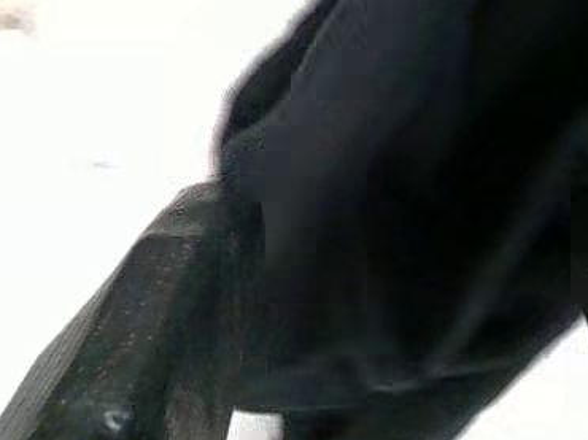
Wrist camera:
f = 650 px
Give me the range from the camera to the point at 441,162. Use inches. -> Roughly 4.2 in.
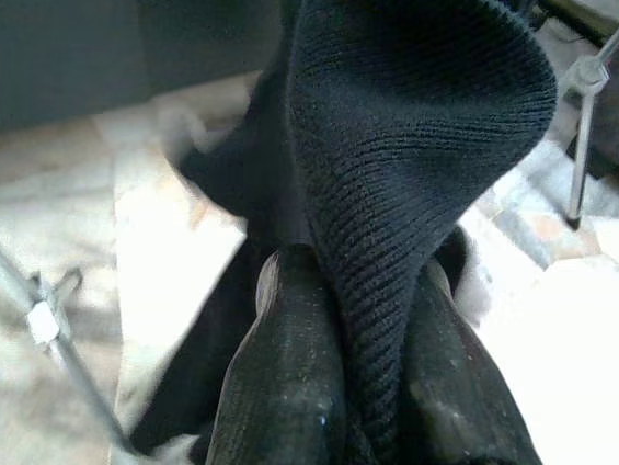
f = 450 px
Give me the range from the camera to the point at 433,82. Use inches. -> Roughly 3.1 in.
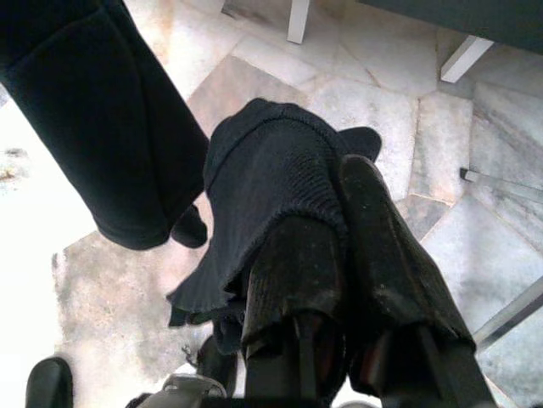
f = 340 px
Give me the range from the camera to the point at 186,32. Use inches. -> Roughly 32.9 in.
